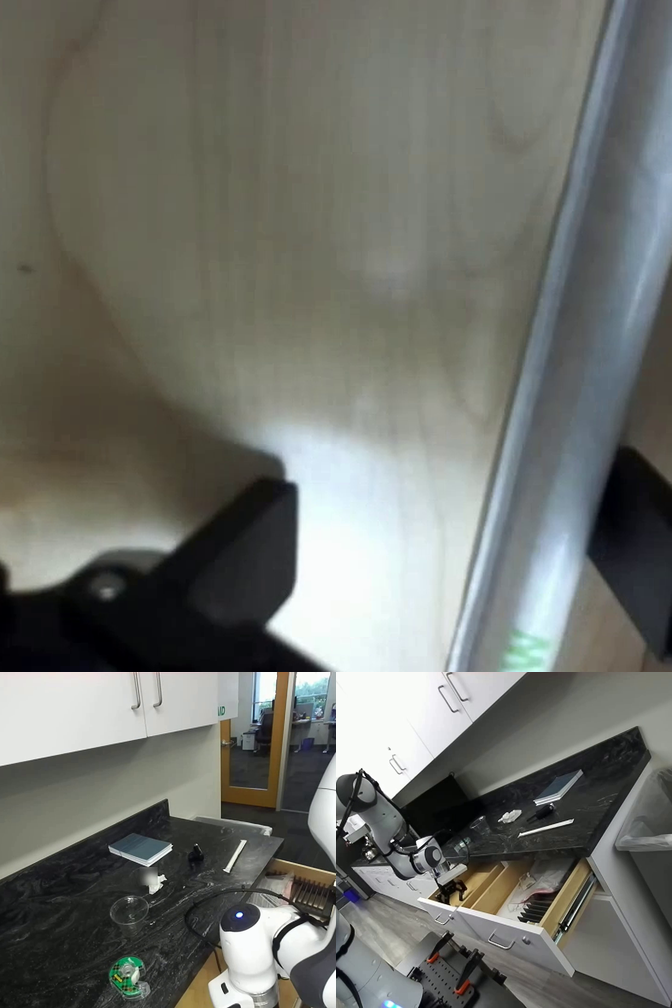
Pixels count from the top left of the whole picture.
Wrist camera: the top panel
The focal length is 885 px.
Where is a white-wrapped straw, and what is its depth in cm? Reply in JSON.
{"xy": [609, 304], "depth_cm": 14.0}
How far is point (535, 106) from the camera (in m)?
0.134
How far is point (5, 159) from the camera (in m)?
0.121
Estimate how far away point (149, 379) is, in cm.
13.9
